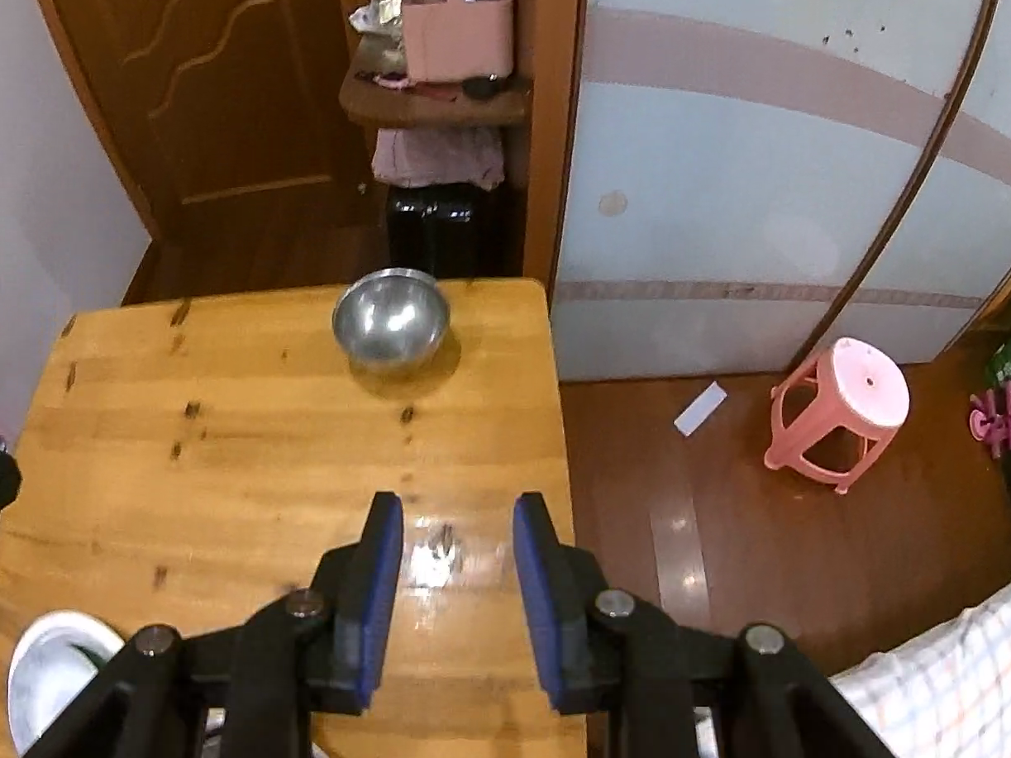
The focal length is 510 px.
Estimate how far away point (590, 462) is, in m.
1.125
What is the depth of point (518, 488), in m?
0.419
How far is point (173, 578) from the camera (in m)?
0.383
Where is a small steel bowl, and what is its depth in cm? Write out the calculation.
Position in the image: (393, 318)
Endpoints: (332, 319), (448, 319)
Size in pixels = 448 - 332 = 116 px
True size: about 10.8 cm
Distance from the camera = focal length * true size / size in pixels = 510 * 10.8 / 116 = 47.5 cm
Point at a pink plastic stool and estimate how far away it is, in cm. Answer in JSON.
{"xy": [860, 397], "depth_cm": 82.6}
